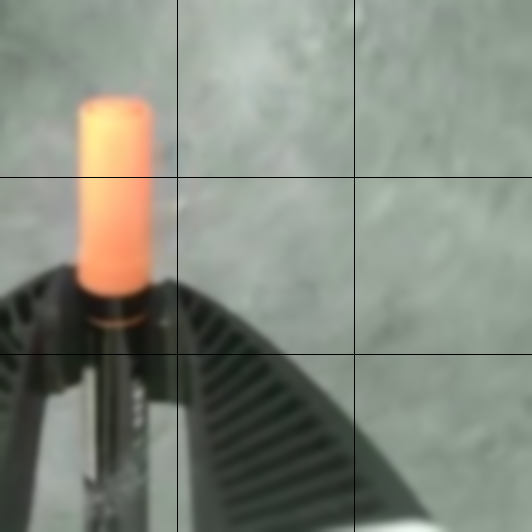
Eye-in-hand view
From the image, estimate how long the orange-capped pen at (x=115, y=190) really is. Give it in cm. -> 3.2 centimetres
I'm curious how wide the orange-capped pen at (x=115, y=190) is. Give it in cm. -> 1.2 centimetres
